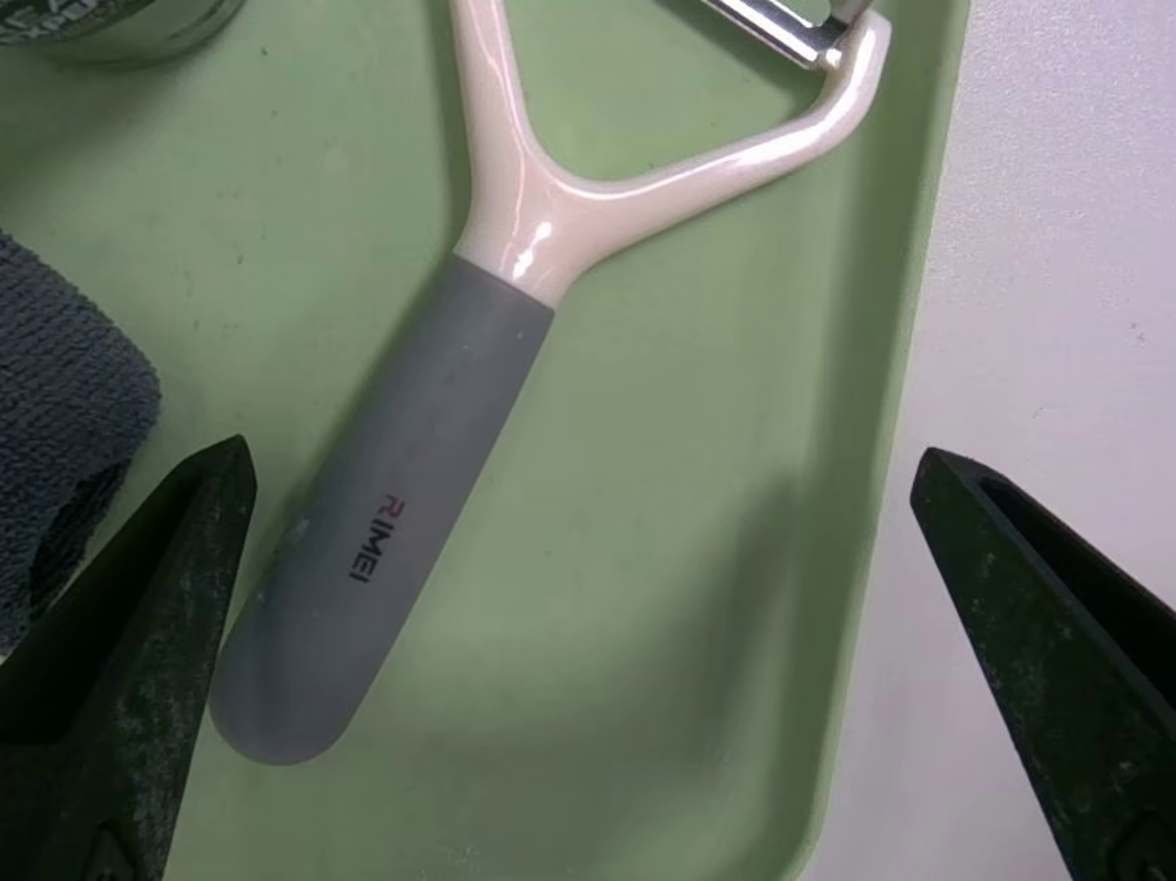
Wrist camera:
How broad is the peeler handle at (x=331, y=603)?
Width-wise, the peeler handle at (x=331, y=603) comes in at 2 cm.
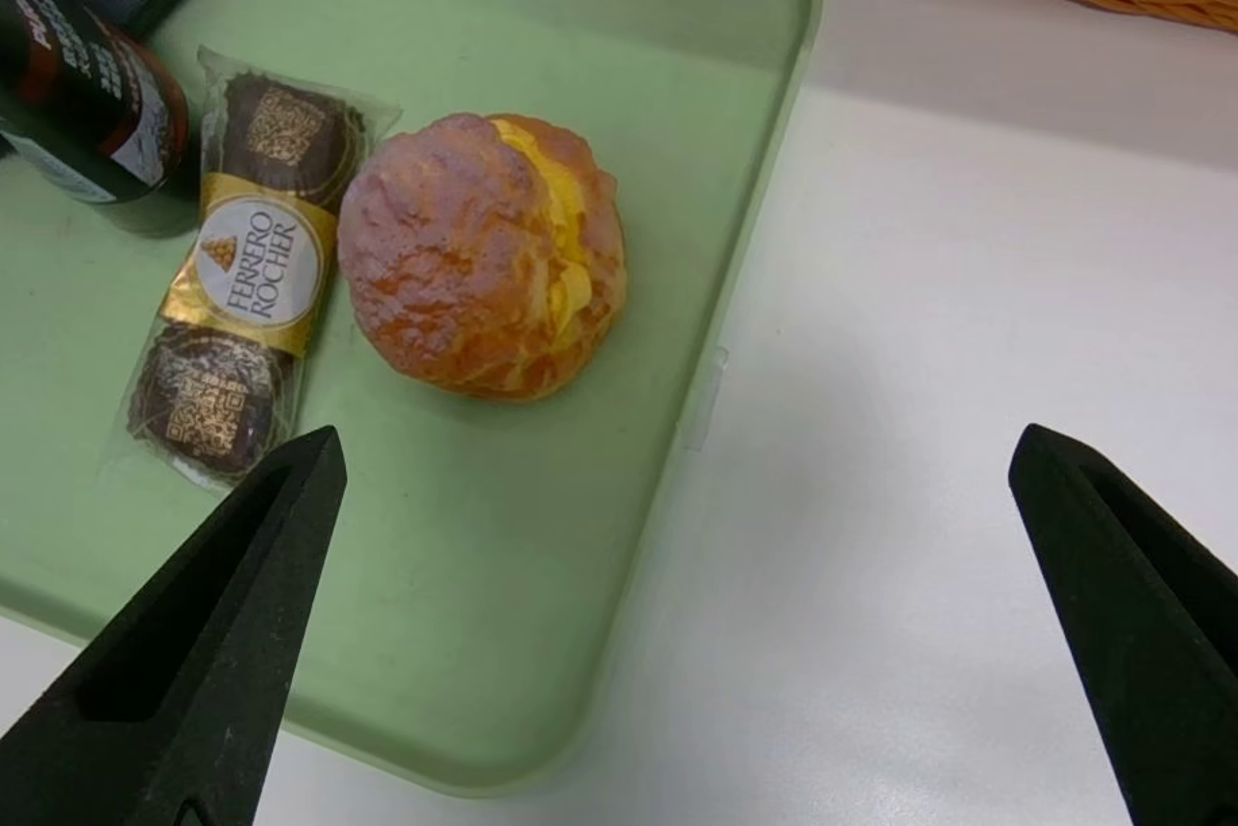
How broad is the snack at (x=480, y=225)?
Width-wise, the snack at (x=480, y=225) comes in at 7 cm.
